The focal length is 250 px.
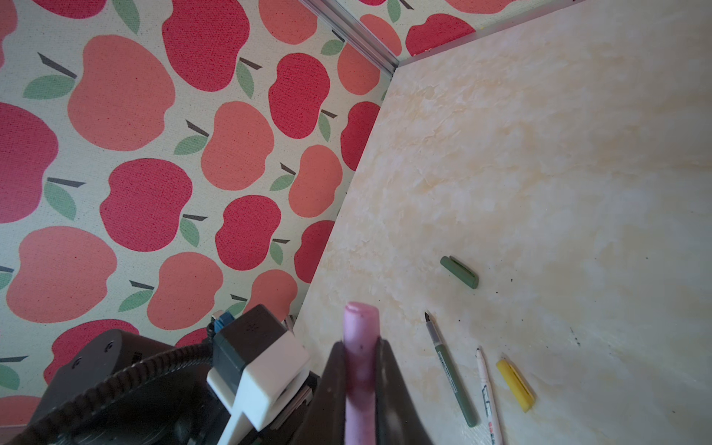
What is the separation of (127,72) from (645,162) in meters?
0.75

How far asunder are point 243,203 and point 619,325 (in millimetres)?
642

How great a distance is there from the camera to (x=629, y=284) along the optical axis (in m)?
0.21

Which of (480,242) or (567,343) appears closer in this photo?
(567,343)

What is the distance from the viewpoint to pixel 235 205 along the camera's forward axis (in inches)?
23.24

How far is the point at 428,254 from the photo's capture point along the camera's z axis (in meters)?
0.39

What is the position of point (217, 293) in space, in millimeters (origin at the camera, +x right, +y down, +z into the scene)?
(-354, 191, 616)

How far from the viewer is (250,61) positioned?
0.54 meters

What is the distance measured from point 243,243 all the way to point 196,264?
0.357 ft

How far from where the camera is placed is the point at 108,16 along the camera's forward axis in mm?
427

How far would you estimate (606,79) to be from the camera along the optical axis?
0.27 metres

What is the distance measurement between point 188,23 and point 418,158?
50.8cm

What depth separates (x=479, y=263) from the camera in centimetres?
32.0

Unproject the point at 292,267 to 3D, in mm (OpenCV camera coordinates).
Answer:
(-190, 149, 698)

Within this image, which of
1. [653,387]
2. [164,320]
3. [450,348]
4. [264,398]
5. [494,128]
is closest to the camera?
[264,398]

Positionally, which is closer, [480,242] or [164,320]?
[480,242]

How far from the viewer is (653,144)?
225 millimetres

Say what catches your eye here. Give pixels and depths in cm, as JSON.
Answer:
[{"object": "white-and-yellow pen", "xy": [486, 397], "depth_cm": 26.3}, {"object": "dark green cap", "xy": [458, 271], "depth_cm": 32.8}, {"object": "lilac-pink pen cap", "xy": [360, 323], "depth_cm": 8.7}, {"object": "yellow cap", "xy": [516, 388], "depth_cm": 24.3}, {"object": "dark green pen", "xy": [451, 369], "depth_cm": 30.1}]
